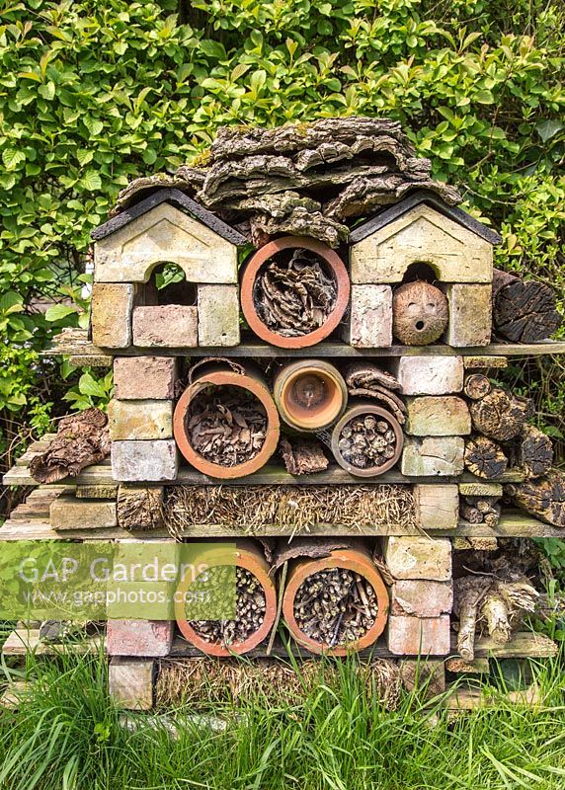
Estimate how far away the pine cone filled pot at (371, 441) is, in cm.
252.3
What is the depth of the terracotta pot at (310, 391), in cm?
249.2
